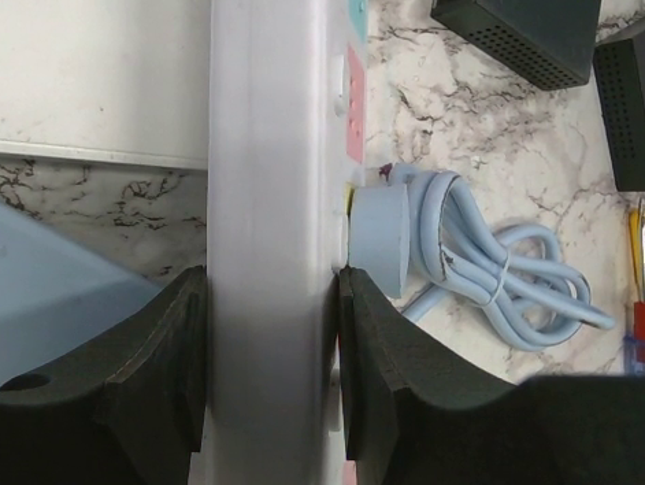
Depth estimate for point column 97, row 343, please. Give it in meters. Somewhere near 0.091 m.
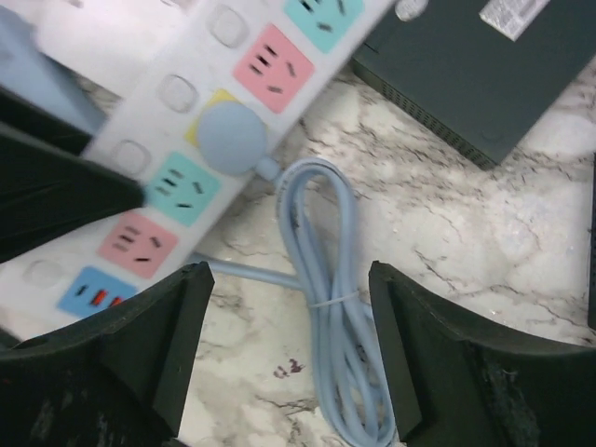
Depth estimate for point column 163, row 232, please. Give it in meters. Somewhere near 0.212 m.
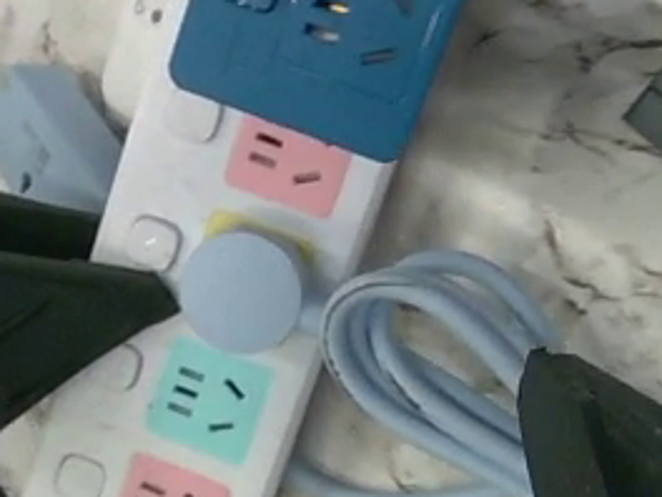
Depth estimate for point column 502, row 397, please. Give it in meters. Somewhere near 0.294 m.
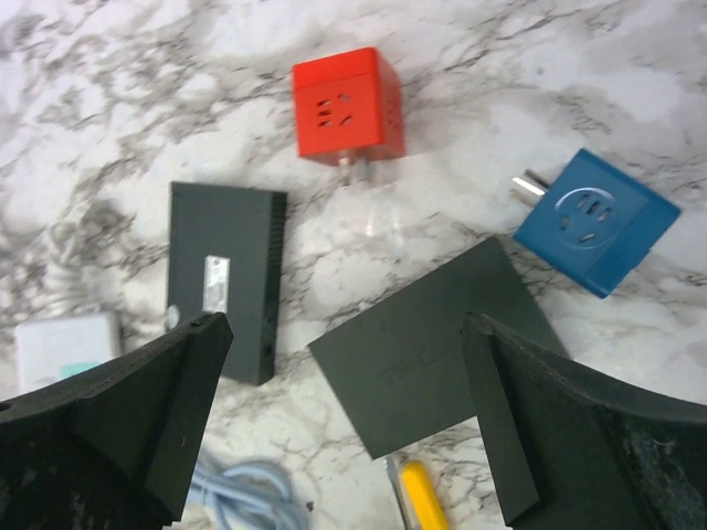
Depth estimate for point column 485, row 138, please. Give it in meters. Somewhere near 0.295 m.
